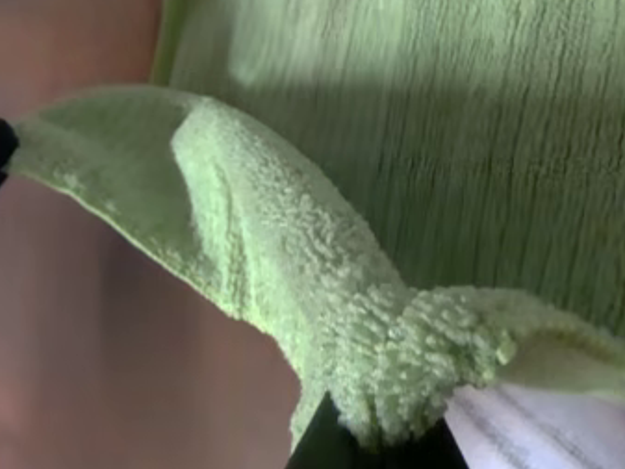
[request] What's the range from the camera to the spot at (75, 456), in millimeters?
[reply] 372 mm
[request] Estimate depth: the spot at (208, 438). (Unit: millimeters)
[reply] 273 mm
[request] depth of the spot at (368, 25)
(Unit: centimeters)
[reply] 22.2 cm
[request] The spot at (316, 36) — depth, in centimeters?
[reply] 24.4 cm
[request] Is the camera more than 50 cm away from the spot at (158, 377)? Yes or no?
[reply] no
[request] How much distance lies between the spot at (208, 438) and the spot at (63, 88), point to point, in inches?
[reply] 11.7 in
